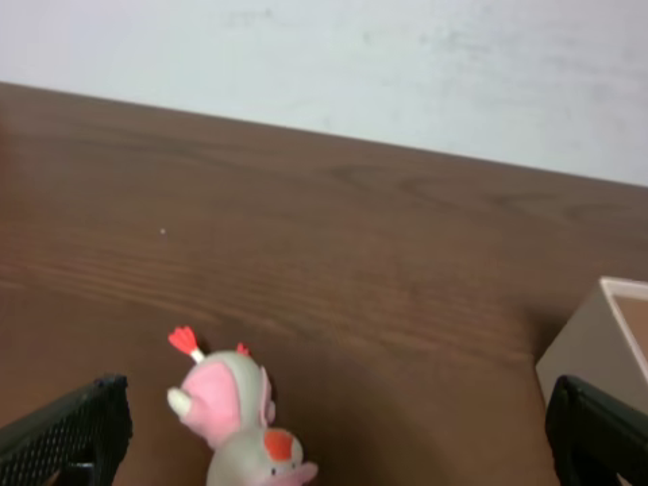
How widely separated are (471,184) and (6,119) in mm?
588

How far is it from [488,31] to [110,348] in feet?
1.651

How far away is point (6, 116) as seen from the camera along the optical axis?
55.5 cm

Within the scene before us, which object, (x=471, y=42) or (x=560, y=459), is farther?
(x=471, y=42)

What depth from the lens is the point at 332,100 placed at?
1.885 ft

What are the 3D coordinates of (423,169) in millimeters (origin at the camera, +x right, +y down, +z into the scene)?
(127, -94, 561)

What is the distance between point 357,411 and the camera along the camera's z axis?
30.3 centimetres

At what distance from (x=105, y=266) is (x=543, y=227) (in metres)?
0.454

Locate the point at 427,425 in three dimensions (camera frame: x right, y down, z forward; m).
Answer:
(0.071, 0.126, 0.299)

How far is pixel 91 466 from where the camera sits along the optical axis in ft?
0.286

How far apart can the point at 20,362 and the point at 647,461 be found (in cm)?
35.5

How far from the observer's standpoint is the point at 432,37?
511 mm

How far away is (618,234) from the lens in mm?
501

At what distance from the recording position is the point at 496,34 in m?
0.500

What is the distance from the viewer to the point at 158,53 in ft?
1.862

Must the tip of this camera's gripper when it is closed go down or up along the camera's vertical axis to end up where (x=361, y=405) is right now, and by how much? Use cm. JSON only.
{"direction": "down", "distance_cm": 8.0}

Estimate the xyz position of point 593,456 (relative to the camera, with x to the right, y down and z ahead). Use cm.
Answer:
(4.6, 3.7, 7.3)

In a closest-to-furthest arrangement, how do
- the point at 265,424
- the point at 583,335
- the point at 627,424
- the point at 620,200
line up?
the point at 627,424, the point at 265,424, the point at 583,335, the point at 620,200

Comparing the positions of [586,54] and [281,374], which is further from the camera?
[586,54]

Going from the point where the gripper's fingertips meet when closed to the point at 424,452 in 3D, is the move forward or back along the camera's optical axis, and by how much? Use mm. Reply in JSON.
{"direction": "forward", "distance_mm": 190}

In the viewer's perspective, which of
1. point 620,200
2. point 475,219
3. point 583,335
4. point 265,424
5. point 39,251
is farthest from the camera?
point 620,200

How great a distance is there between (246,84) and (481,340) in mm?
429

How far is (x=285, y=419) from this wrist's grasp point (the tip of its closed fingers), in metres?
0.216

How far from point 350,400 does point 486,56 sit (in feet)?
1.410

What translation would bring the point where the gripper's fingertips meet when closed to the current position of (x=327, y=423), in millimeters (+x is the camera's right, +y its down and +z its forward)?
(1, 87, 199)

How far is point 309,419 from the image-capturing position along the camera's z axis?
0.294 meters

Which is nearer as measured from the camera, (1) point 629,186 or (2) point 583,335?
(2) point 583,335
